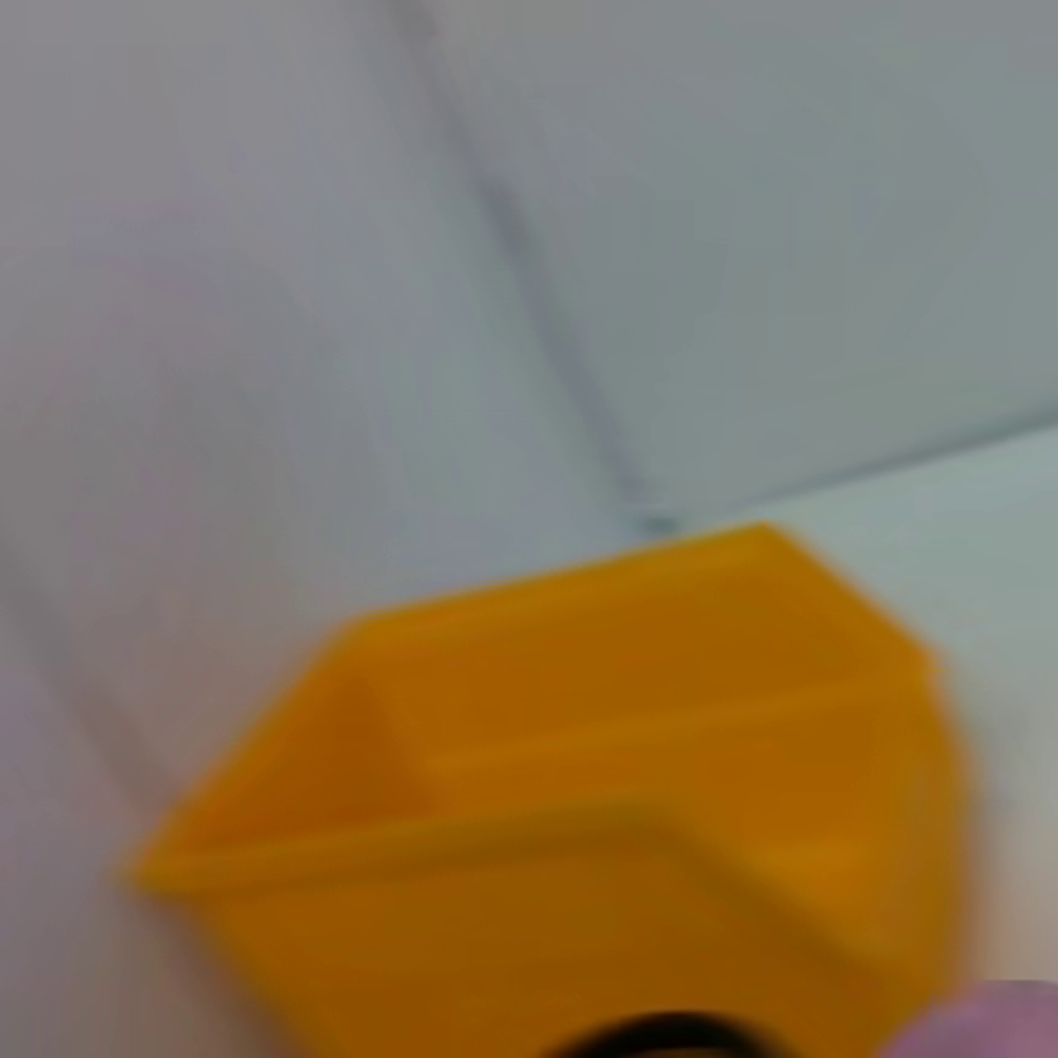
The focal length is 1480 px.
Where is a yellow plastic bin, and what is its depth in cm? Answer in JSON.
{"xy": [552, 813], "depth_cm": 37.5}
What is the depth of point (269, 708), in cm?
53.5
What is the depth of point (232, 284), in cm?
58.0
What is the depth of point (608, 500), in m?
0.842
